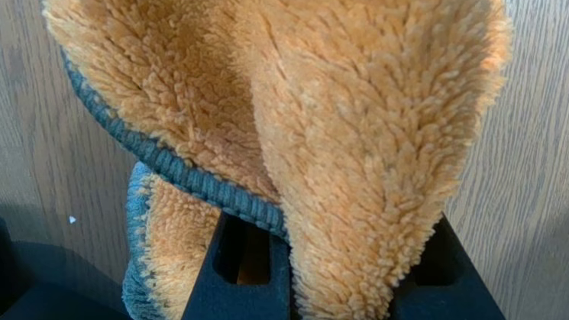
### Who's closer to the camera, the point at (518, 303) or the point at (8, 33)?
The point at (8, 33)

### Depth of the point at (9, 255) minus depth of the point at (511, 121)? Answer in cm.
8.5 centimeters

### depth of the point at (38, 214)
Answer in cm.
49.7 centimeters

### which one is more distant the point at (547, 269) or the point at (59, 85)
The point at (547, 269)

